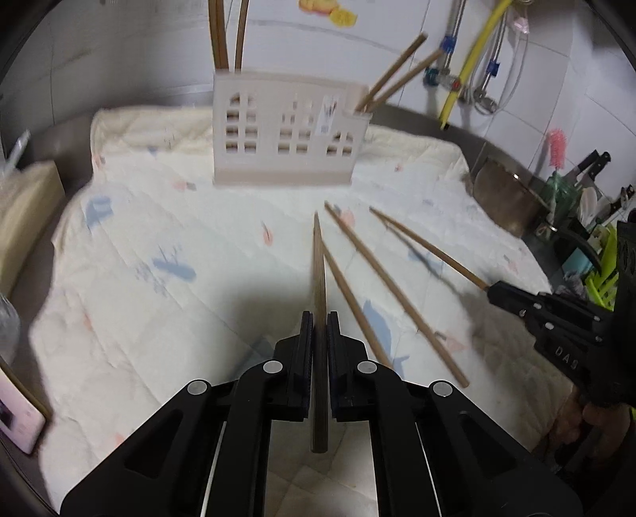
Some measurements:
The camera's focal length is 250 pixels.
Prompt: What is the depth value of the surface at x=208, y=298? Use centimetres.
Response: Approximately 17.4cm

Prompt: What's the length of the vector from the surface at x=243, y=343 to the surface at x=152, y=100? Use centimetres.
Response: Approximately 35.2cm

Prompt: For this image, determine the depth of the surface at x=152, y=100. Use centimetres.
Response: Approximately 23.6cm

Prompt: What's the depth of the surface at x=205, y=317 in this frame? Use centimetres.
Response: Approximately 16.3cm

Prompt: Say whether the surface at x=241, y=181 is located less than 14cm from the camera that shot this.
Response: No

